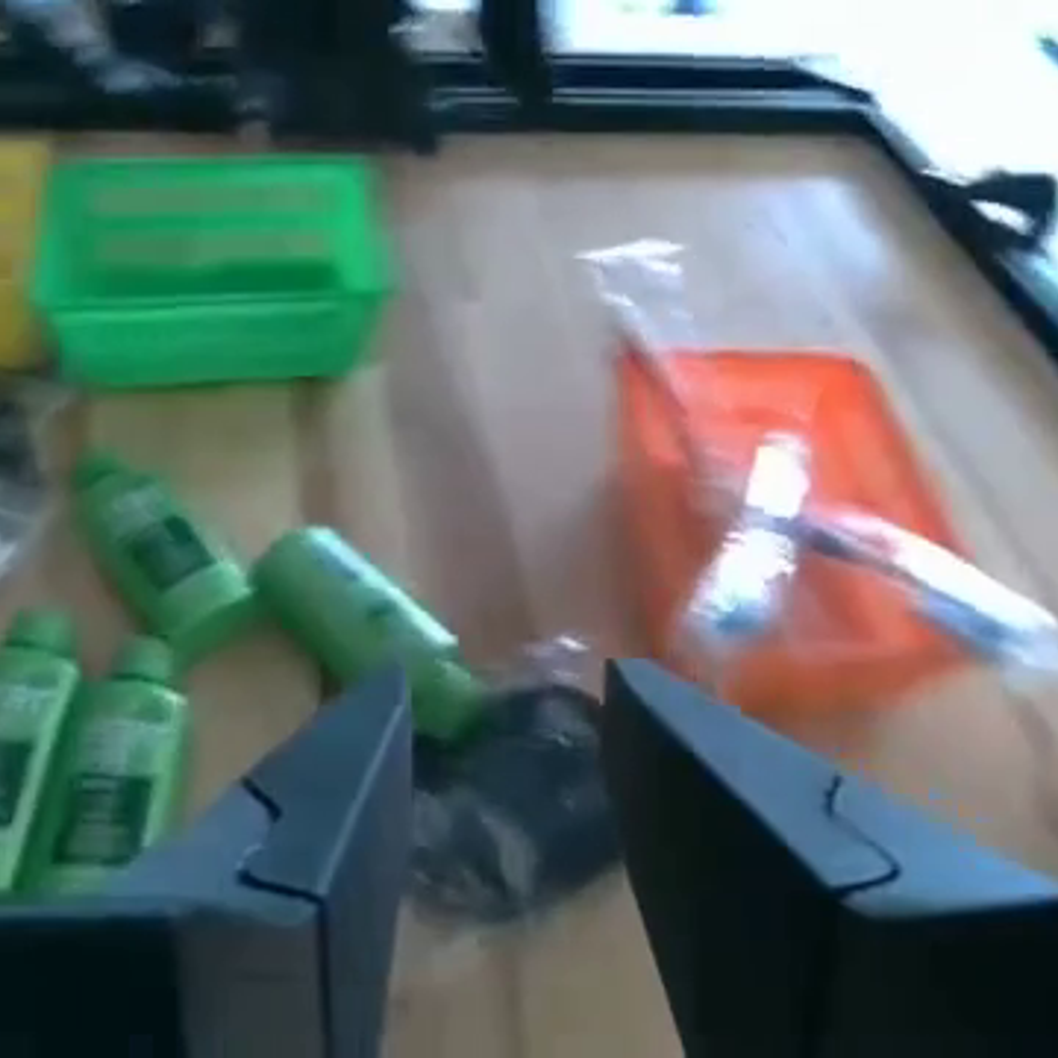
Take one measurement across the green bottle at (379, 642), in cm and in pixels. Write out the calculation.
Physical size ≈ 9.7 cm
Endpoints: (271, 546), (471, 724)
Apparent size = √((471 − 271)² + (724 − 546)²) = 268 px
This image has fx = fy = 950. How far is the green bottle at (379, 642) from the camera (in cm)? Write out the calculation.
Distance = focal length × physical size / apparent size = 950 × 9.7 / 268 = 34.4 cm
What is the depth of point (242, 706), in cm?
33.2
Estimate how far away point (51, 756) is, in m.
0.295
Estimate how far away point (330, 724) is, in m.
0.085
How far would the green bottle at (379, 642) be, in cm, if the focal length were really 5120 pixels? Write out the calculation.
Distance = focal length × physical size / apparent size = 5120 × 9.7 / 268 = 185.3 cm
